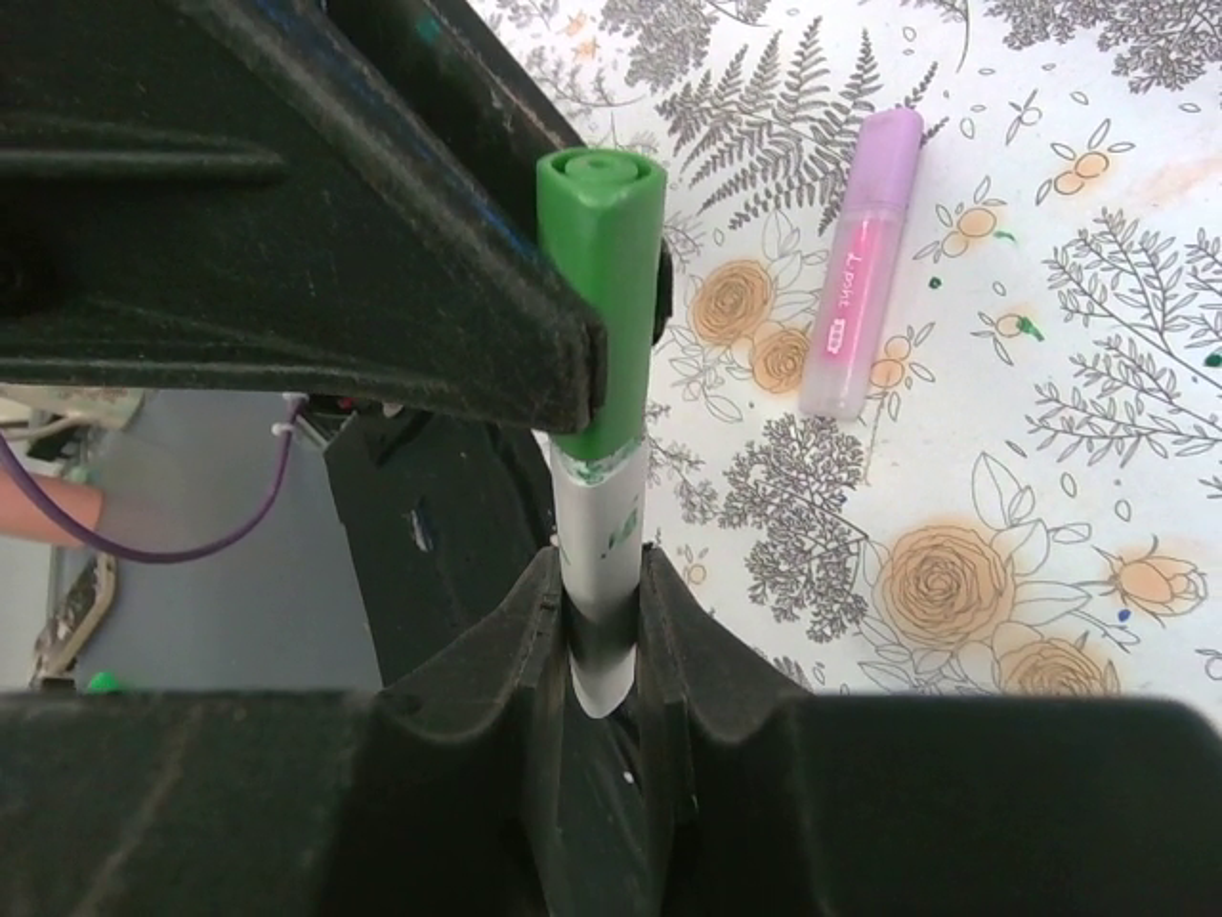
If the green pen cap located at <600, 195> were perfectly sharp in this shot, would any blur on the tiny lilac cap located at <888, 142> come from it being in front of the focus or behind the focus?
Options: behind the focus | in front of the focus
Answer: behind the focus
Were the two exactly the same model, which would appear tinier in this gripper's view, the tiny lilac cap located at <888, 142> or the green pen cap located at <600, 195>?
Options: the tiny lilac cap | the green pen cap
Answer: the tiny lilac cap
To stop the tiny lilac cap located at <888, 142> from being pushed sideways into the green pen cap located at <600, 195>, which side of the tiny lilac cap located at <888, 142> should a stopper go on, left or right, as the camera sees it?
Options: right | left
Answer: left
To slide the green pen cap located at <600, 195> horizontally in the image until it touches the tiny lilac cap located at <888, 142>, which way does the green pen cap located at <600, 195> move, right or left?
Options: left | right
Answer: right
